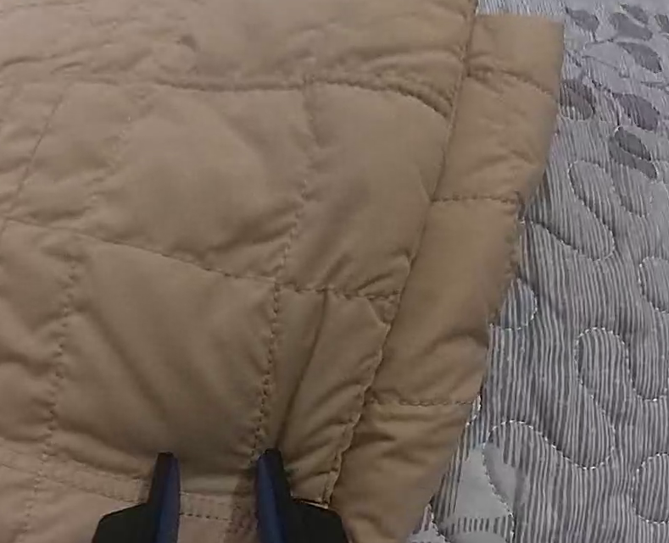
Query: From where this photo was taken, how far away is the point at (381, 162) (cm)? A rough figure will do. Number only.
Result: 13
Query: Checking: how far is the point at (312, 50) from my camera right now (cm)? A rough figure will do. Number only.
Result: 15
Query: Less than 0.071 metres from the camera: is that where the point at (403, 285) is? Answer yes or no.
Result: no
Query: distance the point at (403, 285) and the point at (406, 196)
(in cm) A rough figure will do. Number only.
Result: 2
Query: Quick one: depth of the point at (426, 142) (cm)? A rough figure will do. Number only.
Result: 14
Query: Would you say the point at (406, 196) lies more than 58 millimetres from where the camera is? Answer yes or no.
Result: yes
